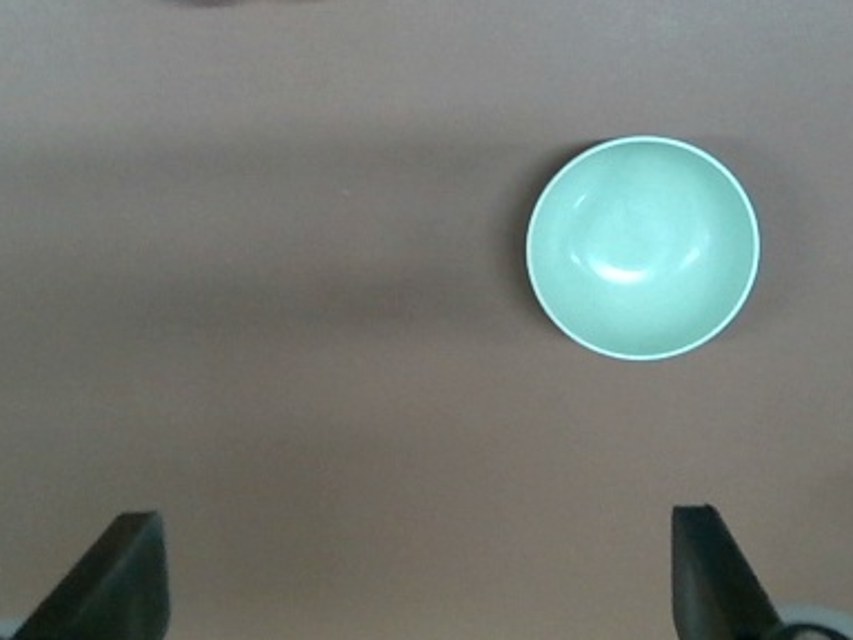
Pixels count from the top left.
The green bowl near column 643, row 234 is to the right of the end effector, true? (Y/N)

Y

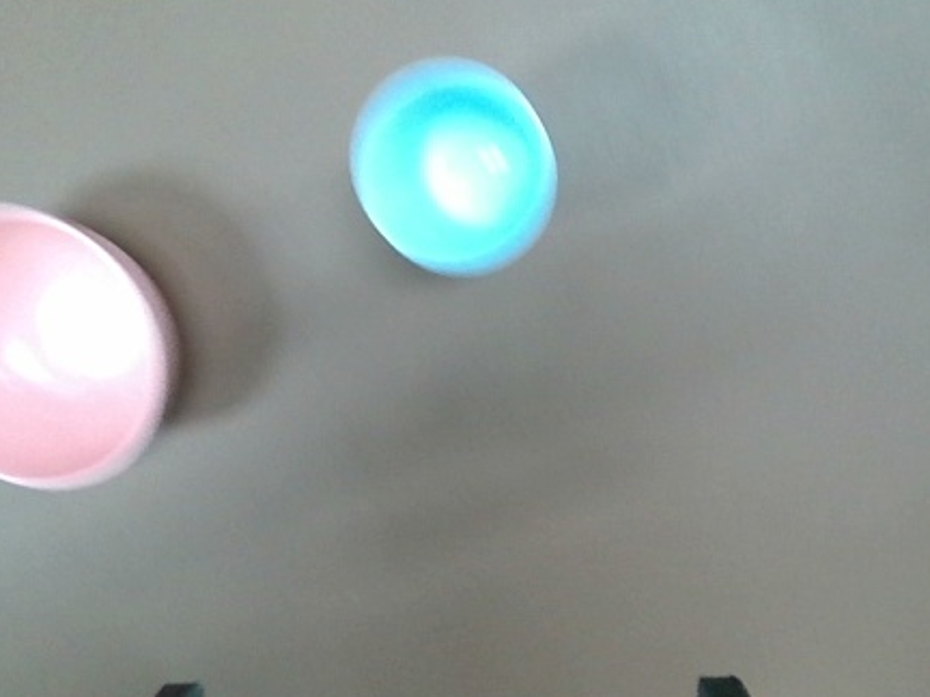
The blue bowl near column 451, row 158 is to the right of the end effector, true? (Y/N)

N

